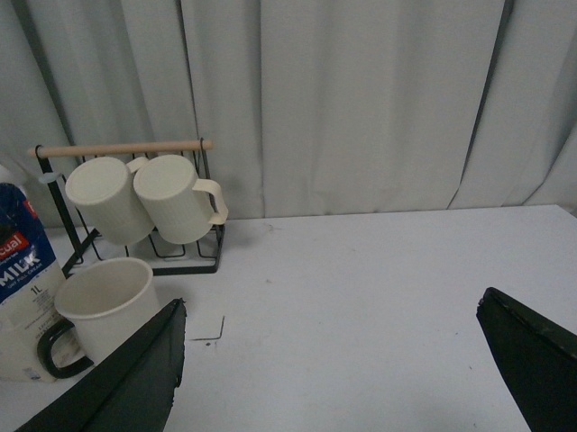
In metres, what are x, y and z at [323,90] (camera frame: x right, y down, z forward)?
(0.049, -0.186, 0.513)

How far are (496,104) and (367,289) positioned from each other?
340 millimetres

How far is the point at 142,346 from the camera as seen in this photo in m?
0.078

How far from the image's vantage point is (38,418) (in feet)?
0.201

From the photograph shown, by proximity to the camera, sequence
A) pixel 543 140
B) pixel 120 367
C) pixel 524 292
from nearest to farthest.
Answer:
pixel 120 367 < pixel 524 292 < pixel 543 140

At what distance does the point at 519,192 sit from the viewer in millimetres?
658

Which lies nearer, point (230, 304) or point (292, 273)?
point (230, 304)

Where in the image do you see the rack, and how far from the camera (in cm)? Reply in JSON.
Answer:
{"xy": [126, 148], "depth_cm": 49.0}

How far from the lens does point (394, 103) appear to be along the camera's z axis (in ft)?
1.741

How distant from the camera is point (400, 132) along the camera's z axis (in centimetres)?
56.0

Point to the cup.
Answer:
(103, 311)

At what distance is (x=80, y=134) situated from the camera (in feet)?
1.790

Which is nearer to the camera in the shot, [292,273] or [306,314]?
[306,314]

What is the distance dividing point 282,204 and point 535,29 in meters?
0.444

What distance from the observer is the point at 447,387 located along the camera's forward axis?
1.184 ft

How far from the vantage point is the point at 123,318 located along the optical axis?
35.0 cm

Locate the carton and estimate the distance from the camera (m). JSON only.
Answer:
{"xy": [25, 289], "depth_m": 0.331}

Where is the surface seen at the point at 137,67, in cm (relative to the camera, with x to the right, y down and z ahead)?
(-20.1, -20.4, 47.3)

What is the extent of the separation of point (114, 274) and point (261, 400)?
0.716 ft

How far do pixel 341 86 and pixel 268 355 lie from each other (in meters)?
0.373
